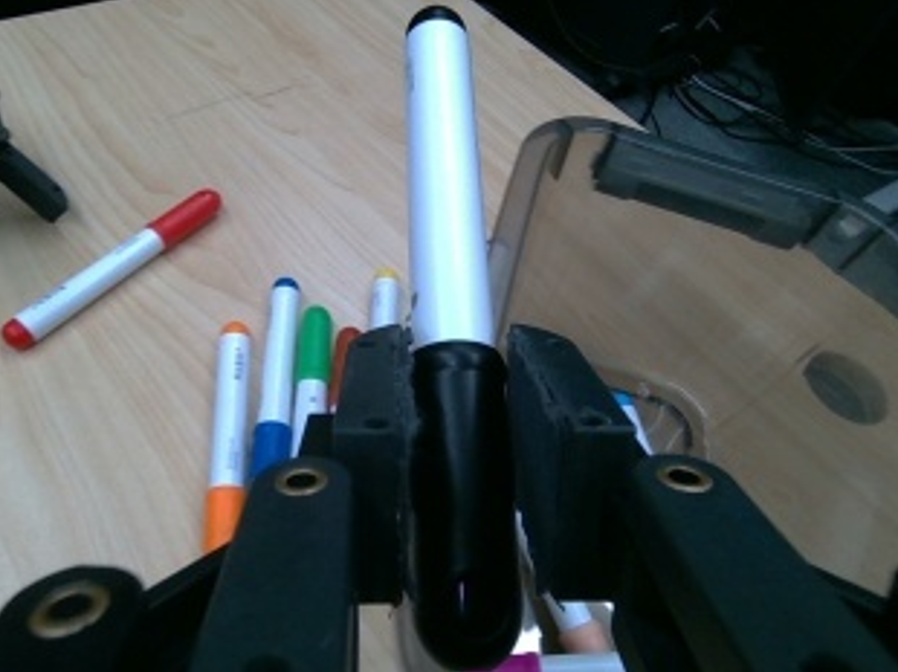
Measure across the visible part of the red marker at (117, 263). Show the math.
Physical span ≈ 13.3 cm
Edges: (6, 342), (218, 194)
Span in the image = √((218 − 6)² + (342 − 194)²) = 259 px
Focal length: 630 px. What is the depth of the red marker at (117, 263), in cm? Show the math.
Depth = focal length × physical span / span in the image = 630 × 13.3 / 259 = 32.4 cm
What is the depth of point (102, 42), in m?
0.457
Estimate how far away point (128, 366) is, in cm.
30.6
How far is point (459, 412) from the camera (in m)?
0.092
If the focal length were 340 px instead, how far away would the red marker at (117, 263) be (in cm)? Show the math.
Depth = focal length × physical span / span in the image = 340 × 13.3 / 259 = 17.5 cm
